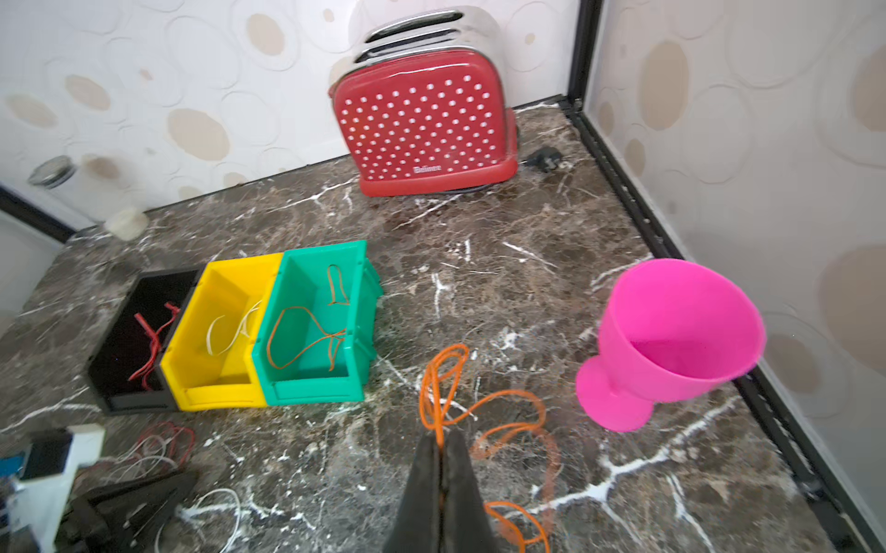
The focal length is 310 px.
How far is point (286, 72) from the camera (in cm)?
56.4
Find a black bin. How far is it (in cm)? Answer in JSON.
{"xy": [121, 354], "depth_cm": 42.6}
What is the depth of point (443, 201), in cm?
52.9
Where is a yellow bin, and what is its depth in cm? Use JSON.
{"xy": [207, 367], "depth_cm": 41.7}
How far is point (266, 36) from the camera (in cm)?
52.2
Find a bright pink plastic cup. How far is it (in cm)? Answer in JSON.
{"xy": [681, 340], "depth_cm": 24.9}
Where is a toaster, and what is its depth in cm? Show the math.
Position in the image: (416, 93)
Edges: (337, 119), (503, 91)
Size in pixels = √((503 − 337)² + (119 − 91)²) = 168 px
Physical size ≈ 23.7 cm
Depth = focal length × physical size ÷ size in pixels = 310 × 23.7 ÷ 168 = 43.7 cm
